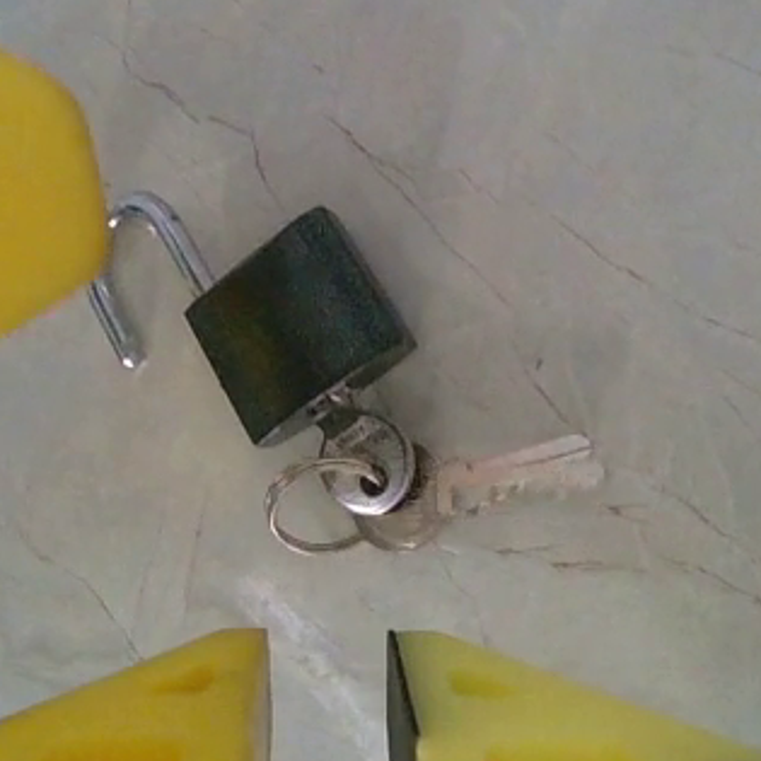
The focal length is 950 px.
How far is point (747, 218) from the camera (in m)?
0.14
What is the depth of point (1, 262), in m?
0.06
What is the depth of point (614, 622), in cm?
14.1
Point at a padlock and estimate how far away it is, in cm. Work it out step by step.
Location: (295, 329)
Edges: (193, 330), (344, 230)
Span in pixels = √((344 - 193)² + (330 - 230)²) = 181 px
True span ≈ 3.1 cm
Distance from the camera = focal length × true span / span in pixels = 950 × 3.1 / 181 = 16.3 cm
